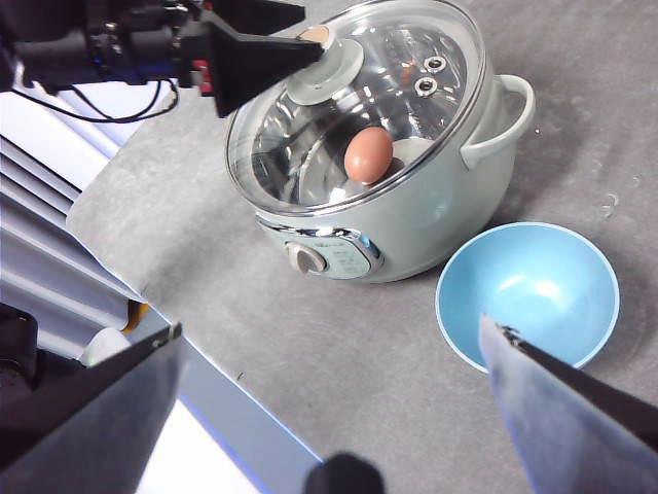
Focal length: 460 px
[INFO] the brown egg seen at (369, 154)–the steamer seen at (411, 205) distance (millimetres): 103
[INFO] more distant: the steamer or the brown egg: brown egg
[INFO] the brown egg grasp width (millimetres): 43
